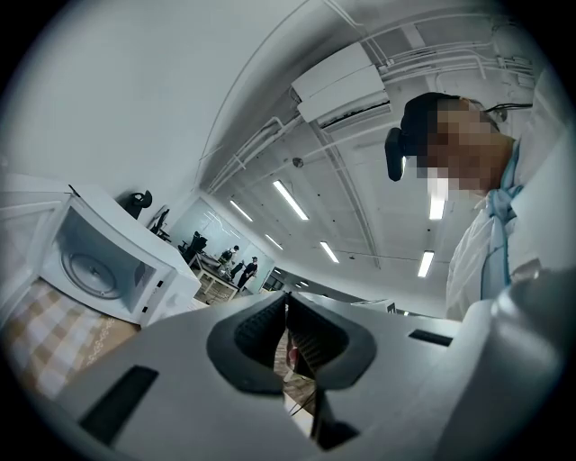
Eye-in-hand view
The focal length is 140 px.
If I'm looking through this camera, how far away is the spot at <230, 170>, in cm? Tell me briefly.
The camera is separated from the spot at <230, 170> by 324.2 centimeters.

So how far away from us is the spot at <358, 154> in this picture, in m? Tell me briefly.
The spot at <358, 154> is at a depth of 1.962 meters.

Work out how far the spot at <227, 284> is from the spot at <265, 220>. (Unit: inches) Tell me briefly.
As the crow flies, the spot at <227, 284> to the spot at <265, 220> is 130.5 inches.

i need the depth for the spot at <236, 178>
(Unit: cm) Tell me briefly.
Along the camera's viewing axis, the spot at <236, 178> is 452.5 centimeters out.

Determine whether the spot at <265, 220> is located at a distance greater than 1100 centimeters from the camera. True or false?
false

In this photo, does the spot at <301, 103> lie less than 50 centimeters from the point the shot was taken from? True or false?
false

